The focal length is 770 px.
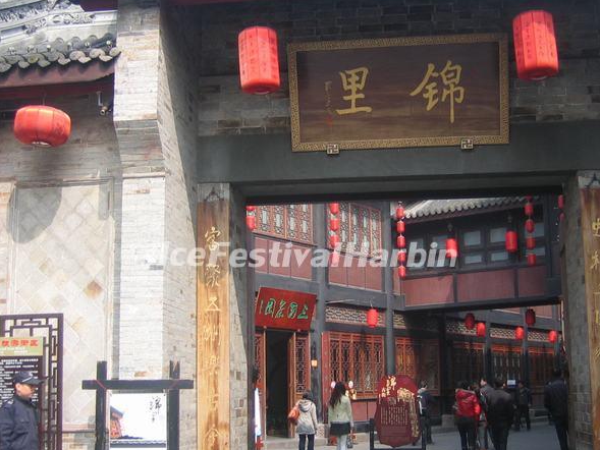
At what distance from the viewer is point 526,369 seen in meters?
27.3

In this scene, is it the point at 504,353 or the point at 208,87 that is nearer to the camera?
the point at 208,87

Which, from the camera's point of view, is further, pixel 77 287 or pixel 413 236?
pixel 413 236

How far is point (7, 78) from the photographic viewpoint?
840cm

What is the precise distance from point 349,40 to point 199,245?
2.96 metres

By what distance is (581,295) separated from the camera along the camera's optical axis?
8.90 meters

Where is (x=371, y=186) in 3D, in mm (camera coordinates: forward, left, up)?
(9594, -888, 474)

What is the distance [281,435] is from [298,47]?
12.1 metres

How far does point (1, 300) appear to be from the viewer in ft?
28.6

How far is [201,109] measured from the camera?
9.47 m

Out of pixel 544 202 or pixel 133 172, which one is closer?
pixel 133 172

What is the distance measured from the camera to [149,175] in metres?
8.23

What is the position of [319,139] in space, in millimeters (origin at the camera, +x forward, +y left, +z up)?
(8994, -226, 988)

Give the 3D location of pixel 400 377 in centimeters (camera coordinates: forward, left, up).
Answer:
(1374, -181, -274)

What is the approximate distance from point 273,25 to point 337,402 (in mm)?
6573

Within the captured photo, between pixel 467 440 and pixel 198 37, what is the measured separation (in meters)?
8.00

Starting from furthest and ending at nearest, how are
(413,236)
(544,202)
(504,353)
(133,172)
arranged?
(504,353)
(413,236)
(544,202)
(133,172)

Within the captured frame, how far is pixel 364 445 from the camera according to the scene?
18.2 meters

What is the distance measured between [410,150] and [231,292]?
106 inches

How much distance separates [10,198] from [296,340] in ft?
34.8

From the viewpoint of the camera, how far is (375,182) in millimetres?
9259

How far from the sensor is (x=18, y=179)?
355 inches

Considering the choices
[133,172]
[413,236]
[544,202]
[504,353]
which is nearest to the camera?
[133,172]
